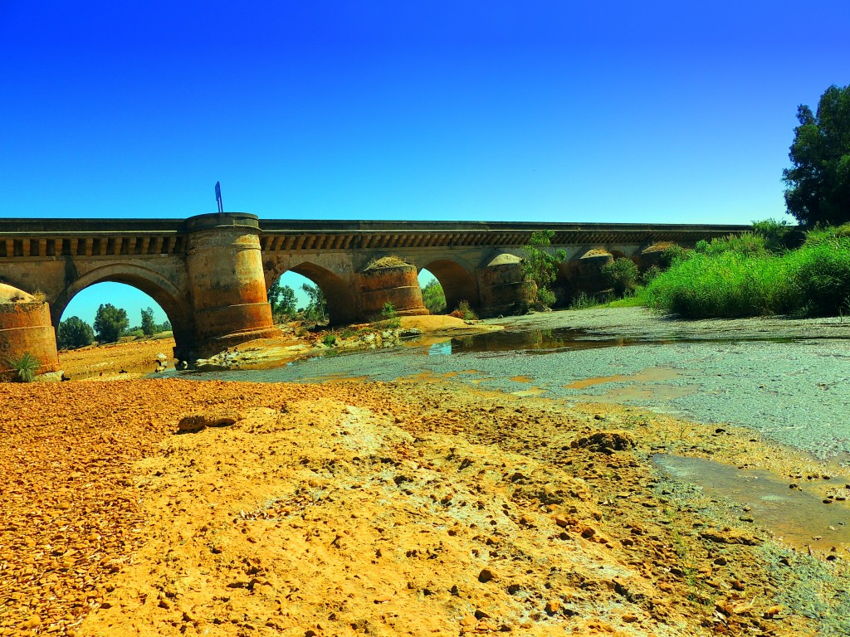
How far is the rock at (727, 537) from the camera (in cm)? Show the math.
Opposite edges: (700, 535), (760, 540)
True size ≈ 29.5 cm
Size in the image = √((760 - 700)² + (540 - 535)²) = 60 px
Focal length ≈ 550 px
Distance from the camera = focal length × true size / size in the image = 550 × 29.5 / 60 = 270.4 cm
